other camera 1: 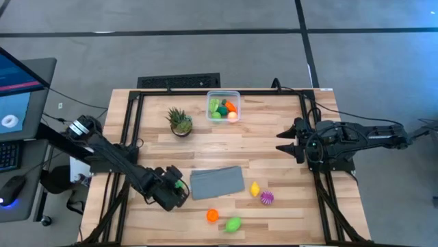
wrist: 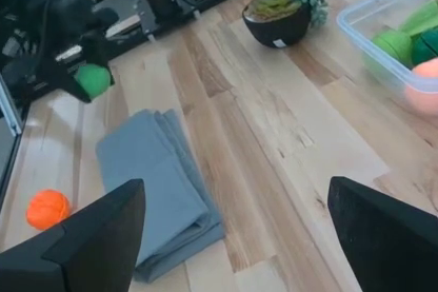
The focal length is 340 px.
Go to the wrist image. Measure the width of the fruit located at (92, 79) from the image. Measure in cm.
approximately 4.3 centimeters
